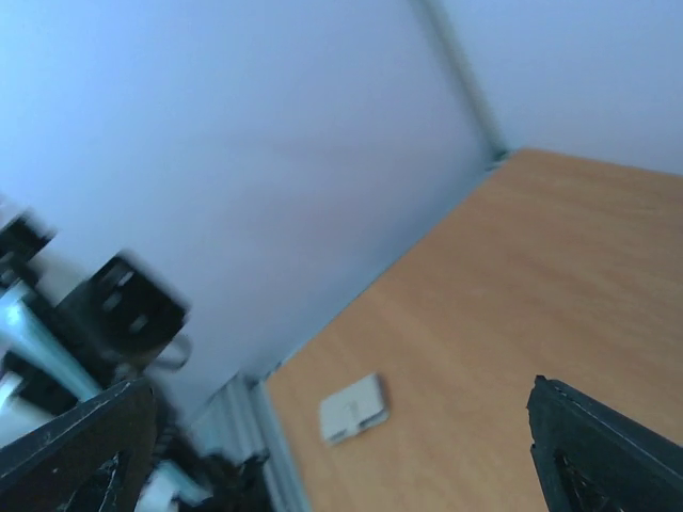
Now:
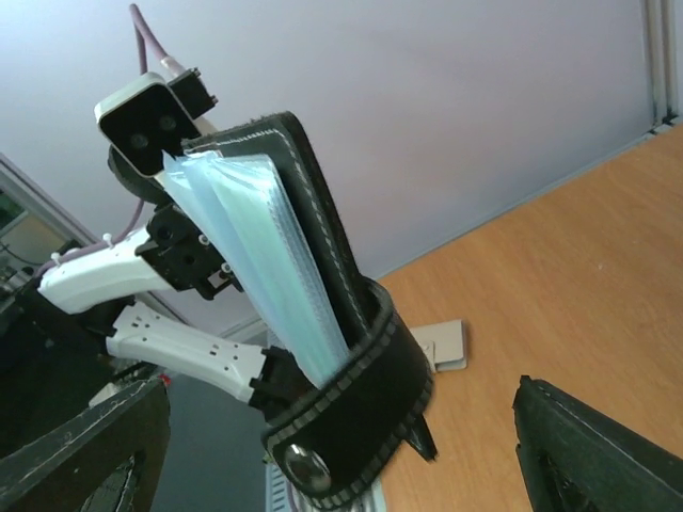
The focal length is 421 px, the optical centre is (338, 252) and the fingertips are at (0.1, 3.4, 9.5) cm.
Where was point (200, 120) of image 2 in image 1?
[35, 259]
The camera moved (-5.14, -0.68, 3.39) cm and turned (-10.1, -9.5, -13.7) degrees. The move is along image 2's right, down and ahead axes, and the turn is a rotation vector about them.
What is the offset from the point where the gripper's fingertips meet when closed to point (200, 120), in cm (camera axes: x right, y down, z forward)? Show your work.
In image 1: (35, 259)
Lens distortion: small
With the camera's turn undone = (35, 259) rotated by (10.1, 9.5, 13.7) degrees = (139, 128)
Disparity in x = 139 - 200 = -61 px
Pixels from centre = 139 - 338 = -199 px
Depth = (focal length · move right - pixels from centre · move ahead) / disparity = (421 · (-5.14) - (-199) · 3.39) / (-61) = (-2163.94 - (-674.61)) / (-61) = -1489.33 / (-61) = 24.4 cm
Right of the camera = (x - centre x) · depth / focal length = (200 - 338) · 24.4 / 421 = -8.0 cm
Down from the camera = (y - centre y) · depth / focal length = (120 - 252) · 24.4 / 421 = -7.7 cm
Offset = (right, down, depth) - fingertips = (-8.0, -7.7, 24.4) - (0.1, 3.4, 9.5) = (-8.1, -11.1, 14.9) cm
Between the fingers? no
